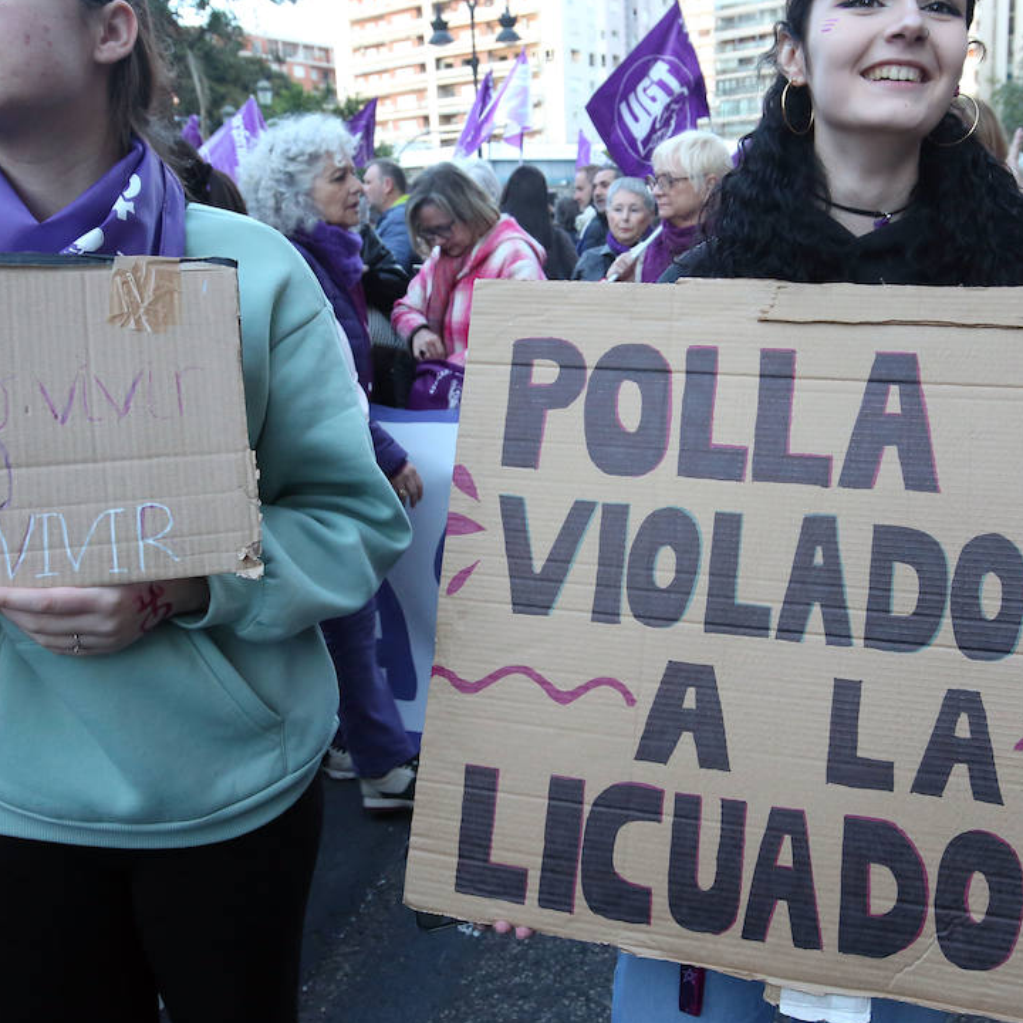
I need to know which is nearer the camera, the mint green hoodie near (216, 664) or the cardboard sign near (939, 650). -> the cardboard sign
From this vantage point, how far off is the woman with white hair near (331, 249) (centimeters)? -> 238.4 cm
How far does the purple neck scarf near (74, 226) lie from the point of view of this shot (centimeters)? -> 103.3 cm
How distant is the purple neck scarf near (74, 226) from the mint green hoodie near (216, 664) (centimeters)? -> 40.2 cm
